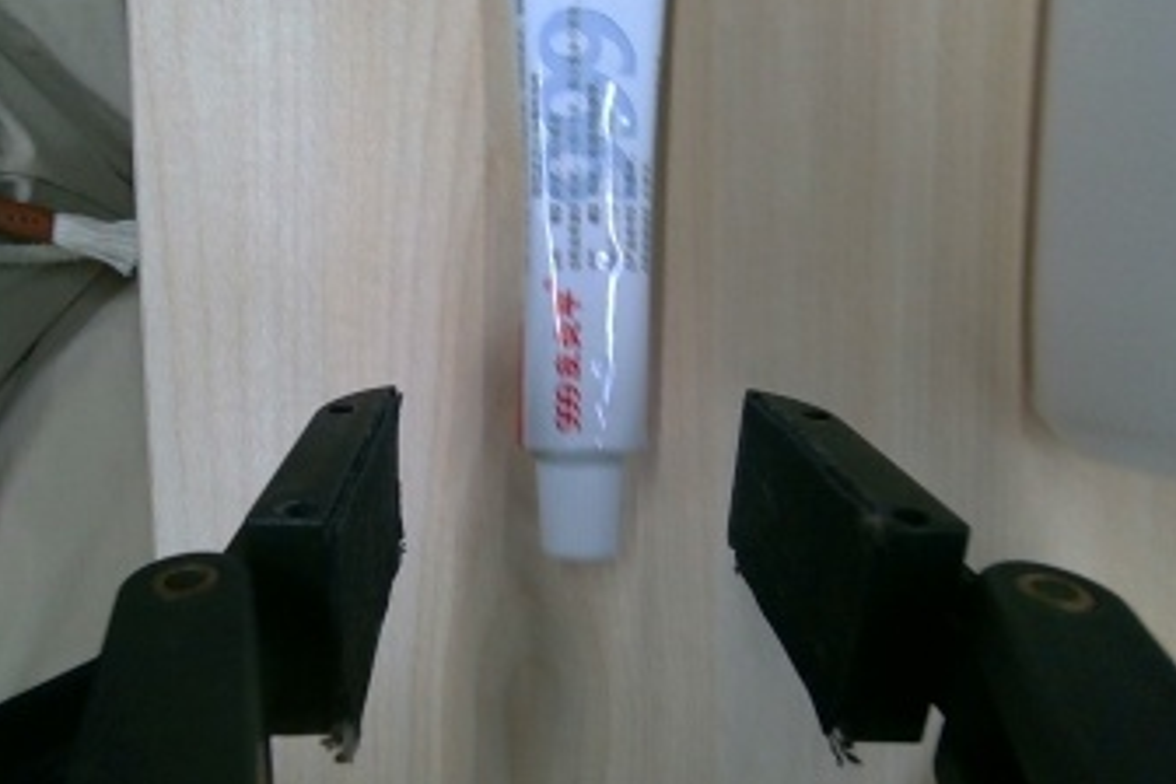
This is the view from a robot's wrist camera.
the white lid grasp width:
0.013 metres
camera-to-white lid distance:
0.126 metres
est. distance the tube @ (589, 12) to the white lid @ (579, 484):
0.078 metres
